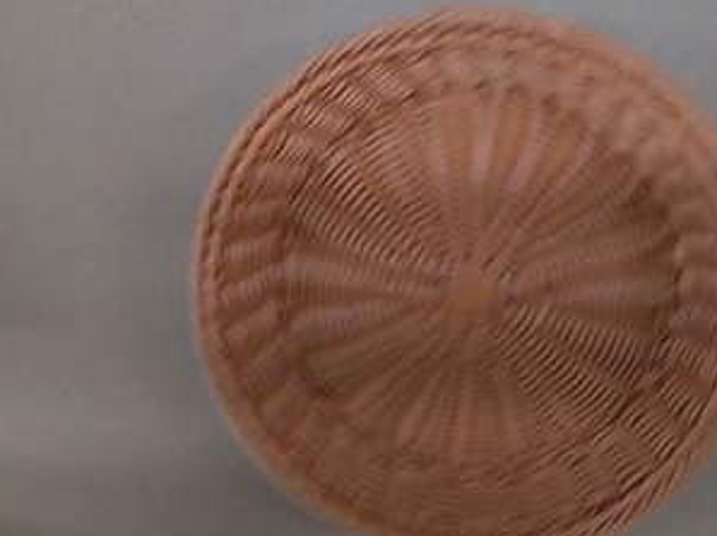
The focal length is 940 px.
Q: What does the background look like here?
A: It is a plain, smooth grey surface with no clear markings.
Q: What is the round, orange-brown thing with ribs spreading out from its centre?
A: It is a round woven basket.
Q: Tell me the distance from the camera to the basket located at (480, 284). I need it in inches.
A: About 20.3 inches from the camera.
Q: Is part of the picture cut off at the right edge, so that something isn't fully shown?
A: Yes, on the right side.
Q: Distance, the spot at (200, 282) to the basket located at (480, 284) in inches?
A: It's about 5.9 inches.
